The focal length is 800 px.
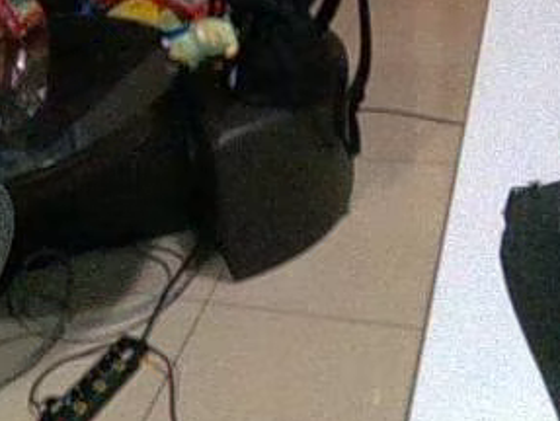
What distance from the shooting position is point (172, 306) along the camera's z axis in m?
1.279

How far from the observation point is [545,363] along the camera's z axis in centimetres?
9.9

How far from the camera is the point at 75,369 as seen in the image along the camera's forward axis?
3.897 ft

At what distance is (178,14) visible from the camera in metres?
1.680

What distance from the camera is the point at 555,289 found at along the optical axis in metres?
0.094

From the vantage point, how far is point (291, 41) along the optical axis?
1.220m

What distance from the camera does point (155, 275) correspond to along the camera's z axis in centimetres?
133.6

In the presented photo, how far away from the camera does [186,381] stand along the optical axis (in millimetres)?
1158

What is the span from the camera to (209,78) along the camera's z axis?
1240 mm
